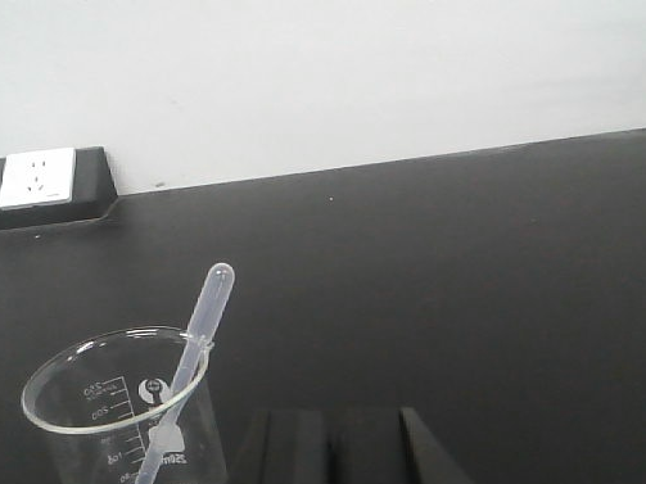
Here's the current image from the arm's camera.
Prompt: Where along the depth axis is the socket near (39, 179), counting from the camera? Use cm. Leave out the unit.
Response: 79.6

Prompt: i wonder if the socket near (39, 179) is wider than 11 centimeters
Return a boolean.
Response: False

